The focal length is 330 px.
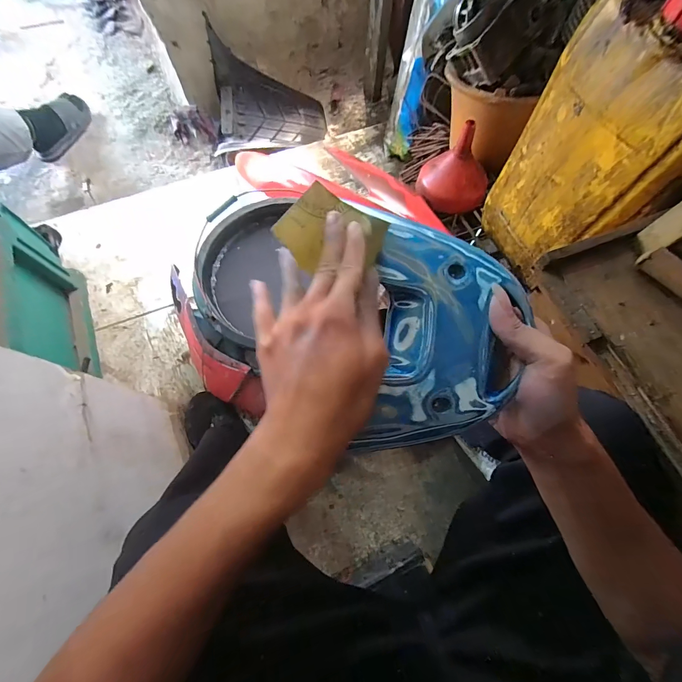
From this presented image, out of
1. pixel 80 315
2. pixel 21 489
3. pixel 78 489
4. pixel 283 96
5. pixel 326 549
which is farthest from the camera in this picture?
pixel 283 96

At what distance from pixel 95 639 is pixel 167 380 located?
652 millimetres

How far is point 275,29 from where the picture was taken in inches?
39.84

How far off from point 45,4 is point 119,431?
2057 mm

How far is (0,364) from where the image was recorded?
13.28 inches

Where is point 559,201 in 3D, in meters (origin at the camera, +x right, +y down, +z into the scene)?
(0.315, -0.200, 0.473)

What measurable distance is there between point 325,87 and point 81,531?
4.500 feet

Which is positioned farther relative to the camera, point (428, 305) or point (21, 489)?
point (21, 489)

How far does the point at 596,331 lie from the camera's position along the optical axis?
342mm

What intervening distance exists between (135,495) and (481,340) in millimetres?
493

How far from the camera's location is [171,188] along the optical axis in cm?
101.3

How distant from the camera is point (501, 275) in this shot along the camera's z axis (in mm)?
242

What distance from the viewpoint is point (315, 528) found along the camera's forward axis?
0.700 m

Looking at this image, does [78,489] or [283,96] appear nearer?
[78,489]

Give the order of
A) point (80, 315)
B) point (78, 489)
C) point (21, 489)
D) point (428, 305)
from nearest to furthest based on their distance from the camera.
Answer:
point (428, 305), point (21, 489), point (78, 489), point (80, 315)

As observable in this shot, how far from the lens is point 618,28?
13.56 inches

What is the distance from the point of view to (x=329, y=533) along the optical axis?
2.289ft

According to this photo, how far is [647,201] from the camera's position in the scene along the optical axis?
402mm

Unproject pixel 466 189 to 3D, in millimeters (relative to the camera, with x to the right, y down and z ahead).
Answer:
(248, -299, 650)

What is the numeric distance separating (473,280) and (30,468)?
45.0cm

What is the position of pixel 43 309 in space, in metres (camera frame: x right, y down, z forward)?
(-0.643, -0.068, 0.711)

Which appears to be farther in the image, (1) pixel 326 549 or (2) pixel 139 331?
(2) pixel 139 331

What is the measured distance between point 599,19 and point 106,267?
1.055m
